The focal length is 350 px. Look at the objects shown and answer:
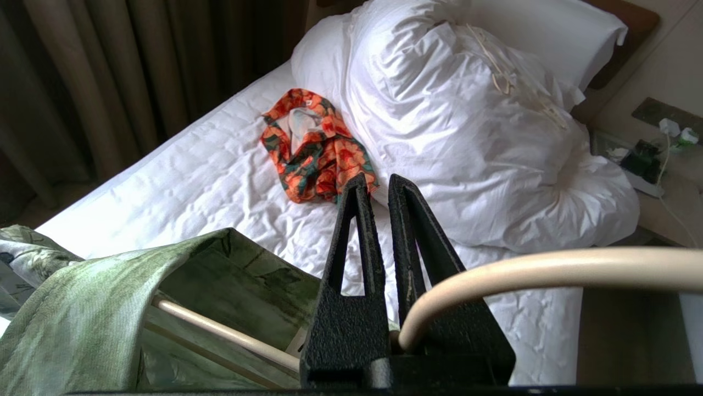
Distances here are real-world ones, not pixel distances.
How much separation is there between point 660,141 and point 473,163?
46.41 inches

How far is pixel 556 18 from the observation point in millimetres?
1043

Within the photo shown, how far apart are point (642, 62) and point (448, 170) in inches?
39.97

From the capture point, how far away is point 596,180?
1.033 metres

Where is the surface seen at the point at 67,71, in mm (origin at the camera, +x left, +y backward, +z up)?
(1006, -1231, 450)

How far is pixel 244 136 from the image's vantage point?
1.030m

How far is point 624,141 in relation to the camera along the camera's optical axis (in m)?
1.515

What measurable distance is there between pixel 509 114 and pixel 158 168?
887 millimetres

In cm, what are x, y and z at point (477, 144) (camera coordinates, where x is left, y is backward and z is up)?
(-29.5, -83.5, 12.9)

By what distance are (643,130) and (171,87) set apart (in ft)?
6.630

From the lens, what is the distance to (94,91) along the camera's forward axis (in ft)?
4.227

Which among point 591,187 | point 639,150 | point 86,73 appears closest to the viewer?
point 591,187

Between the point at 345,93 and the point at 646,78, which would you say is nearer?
the point at 345,93

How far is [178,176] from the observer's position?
2.944 ft

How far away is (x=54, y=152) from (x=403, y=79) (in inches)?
58.91

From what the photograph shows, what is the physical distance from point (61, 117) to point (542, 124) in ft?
5.677

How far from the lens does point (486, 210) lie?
2.838 ft

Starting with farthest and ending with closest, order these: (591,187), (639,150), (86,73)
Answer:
(639,150), (86,73), (591,187)

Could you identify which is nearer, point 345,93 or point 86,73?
point 345,93

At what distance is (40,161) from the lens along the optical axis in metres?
1.424

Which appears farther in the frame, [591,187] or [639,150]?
[639,150]

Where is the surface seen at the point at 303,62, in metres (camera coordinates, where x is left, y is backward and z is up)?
(0.162, -1.157, 0.447)

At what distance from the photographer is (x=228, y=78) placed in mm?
1874
